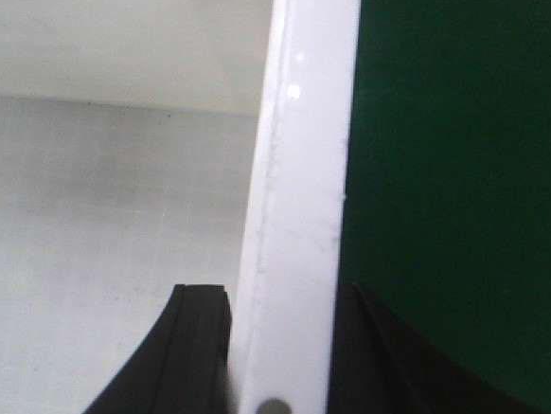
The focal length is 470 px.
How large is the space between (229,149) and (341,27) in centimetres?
21.4

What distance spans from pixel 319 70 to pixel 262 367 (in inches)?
2.18

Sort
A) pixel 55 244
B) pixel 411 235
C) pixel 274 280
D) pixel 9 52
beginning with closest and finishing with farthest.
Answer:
pixel 274 280, pixel 9 52, pixel 55 244, pixel 411 235

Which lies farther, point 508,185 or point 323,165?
point 508,185

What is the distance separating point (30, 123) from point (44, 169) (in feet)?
0.12

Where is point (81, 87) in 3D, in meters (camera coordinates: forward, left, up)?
(0.293, 0.122, 0.075)

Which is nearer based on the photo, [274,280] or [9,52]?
[274,280]

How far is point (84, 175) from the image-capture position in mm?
311

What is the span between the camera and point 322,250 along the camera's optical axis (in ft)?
0.28

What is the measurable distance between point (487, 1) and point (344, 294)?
390 millimetres

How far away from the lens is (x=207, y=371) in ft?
0.27

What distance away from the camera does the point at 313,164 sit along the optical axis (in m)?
0.09

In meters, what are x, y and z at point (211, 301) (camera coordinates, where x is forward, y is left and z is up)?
(0.101, 0.014, -0.020)

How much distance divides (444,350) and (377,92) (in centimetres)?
20.6

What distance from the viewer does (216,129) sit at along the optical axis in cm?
30.7

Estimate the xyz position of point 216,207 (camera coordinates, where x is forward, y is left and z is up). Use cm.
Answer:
(29.8, 3.7, -0.1)

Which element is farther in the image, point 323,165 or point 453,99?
point 453,99

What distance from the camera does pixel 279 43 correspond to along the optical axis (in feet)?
0.32

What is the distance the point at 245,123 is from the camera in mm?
306

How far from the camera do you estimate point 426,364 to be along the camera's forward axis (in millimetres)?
80

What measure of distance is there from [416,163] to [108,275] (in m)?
0.24

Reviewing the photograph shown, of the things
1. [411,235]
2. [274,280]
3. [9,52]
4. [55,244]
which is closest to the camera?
[274,280]

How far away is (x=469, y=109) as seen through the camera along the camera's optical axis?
38.3cm
